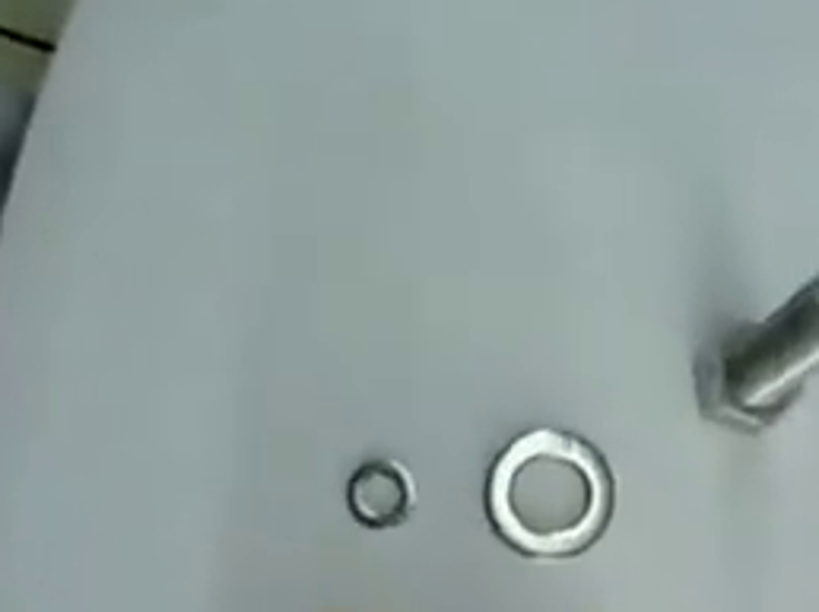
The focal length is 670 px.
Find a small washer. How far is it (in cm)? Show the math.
Position in the image: (534, 445)
Edges: (549, 429), (549, 556)
Size in pixels = 556 − 429 = 127 px
Actual size ≈ 3.5 cm
Distance = focal length × actual size / size in pixels = 670 × 3.5 / 127 = 18.5 cm
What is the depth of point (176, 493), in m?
0.184
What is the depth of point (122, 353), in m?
0.198
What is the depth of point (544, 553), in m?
0.175
